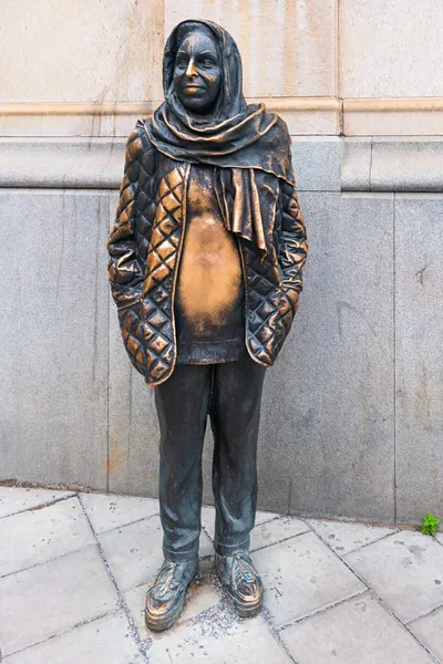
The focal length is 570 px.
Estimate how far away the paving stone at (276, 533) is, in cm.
362.9
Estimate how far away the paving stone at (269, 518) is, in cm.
384.0
